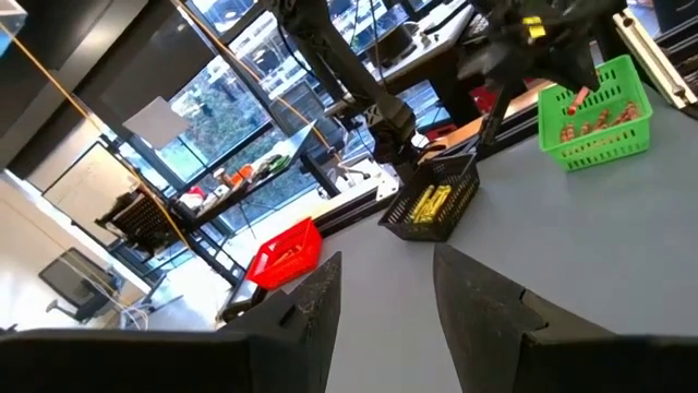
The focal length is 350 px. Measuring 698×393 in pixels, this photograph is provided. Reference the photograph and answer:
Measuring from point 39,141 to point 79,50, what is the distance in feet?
3.69

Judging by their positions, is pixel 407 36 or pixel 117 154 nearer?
pixel 407 36

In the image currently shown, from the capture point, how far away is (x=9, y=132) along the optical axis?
3.49 meters

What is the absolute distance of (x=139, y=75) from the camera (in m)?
3.22

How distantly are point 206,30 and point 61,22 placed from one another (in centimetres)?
123.8

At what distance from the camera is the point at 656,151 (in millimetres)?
403

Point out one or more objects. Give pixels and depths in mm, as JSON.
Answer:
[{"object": "green tray", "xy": [594, 112], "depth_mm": 507}]

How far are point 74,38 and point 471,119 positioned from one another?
3.66 meters

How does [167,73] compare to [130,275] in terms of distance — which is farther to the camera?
[130,275]

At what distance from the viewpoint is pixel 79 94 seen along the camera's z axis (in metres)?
3.31

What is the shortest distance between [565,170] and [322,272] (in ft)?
1.58

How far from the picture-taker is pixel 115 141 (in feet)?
11.41

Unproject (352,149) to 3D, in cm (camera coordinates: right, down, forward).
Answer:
(0.6, -44.3, 308.9)

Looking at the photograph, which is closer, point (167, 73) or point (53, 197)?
point (167, 73)

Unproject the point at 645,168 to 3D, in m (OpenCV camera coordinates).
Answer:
(0.330, -0.035, 0.393)

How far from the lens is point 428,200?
1.969 ft

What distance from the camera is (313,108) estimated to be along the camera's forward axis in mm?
3310

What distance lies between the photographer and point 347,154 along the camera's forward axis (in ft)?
9.87
